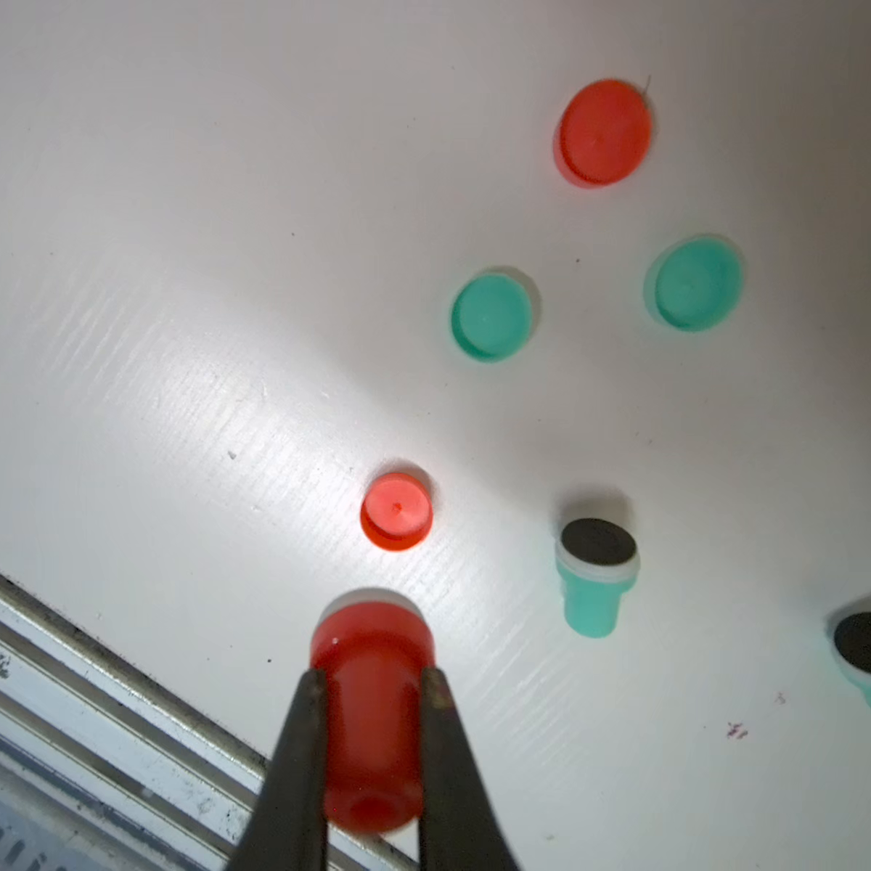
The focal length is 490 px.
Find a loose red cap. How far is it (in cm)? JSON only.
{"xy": [395, 512], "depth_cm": 18.0}
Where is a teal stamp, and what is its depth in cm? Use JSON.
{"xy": [595, 577], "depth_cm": 15.7}
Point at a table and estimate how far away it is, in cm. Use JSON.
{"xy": [41, 301], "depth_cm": 17.1}
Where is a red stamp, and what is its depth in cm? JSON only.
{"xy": [374, 640], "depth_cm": 9.0}
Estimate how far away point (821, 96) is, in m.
0.14
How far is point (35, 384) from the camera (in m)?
0.18
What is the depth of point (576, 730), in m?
0.20
